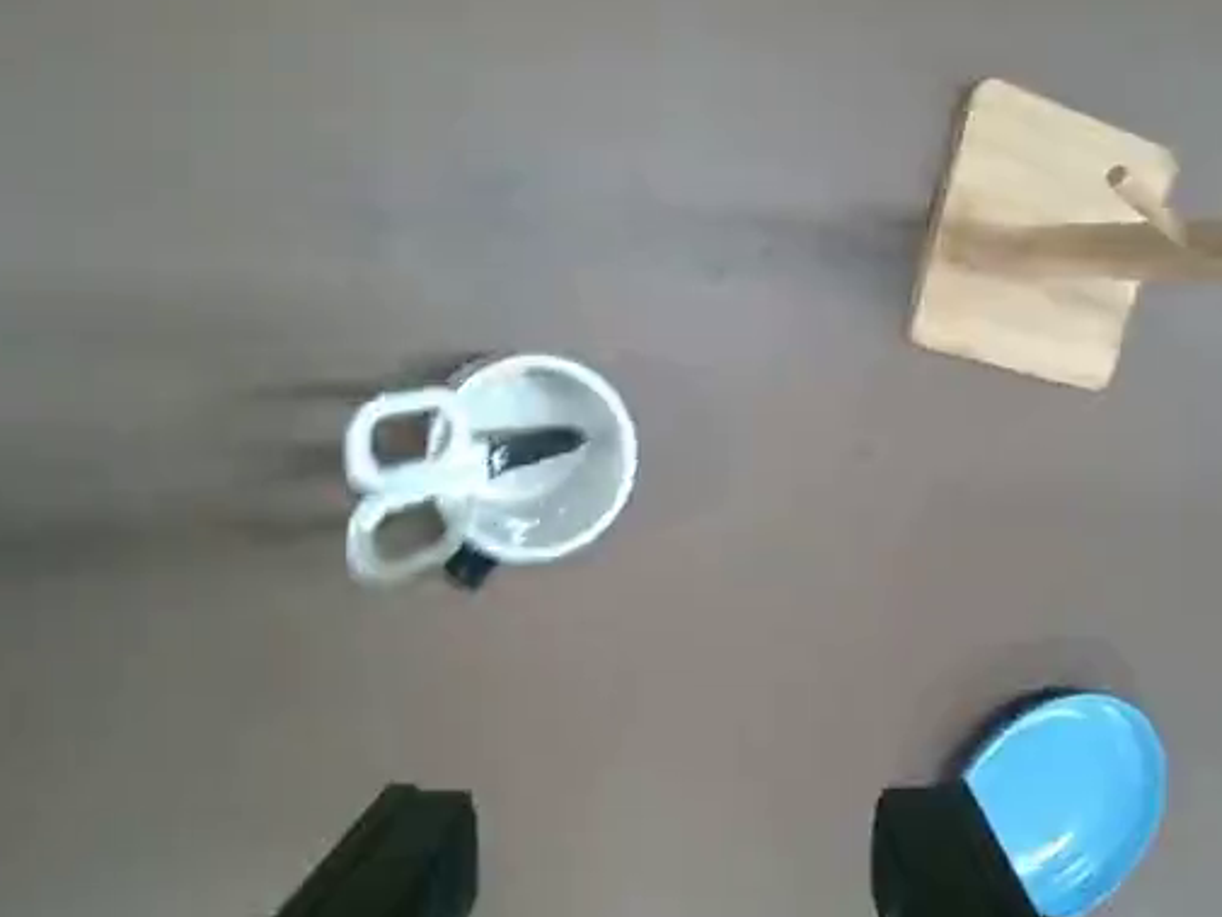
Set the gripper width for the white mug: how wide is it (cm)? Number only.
9.2
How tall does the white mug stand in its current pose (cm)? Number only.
13.2
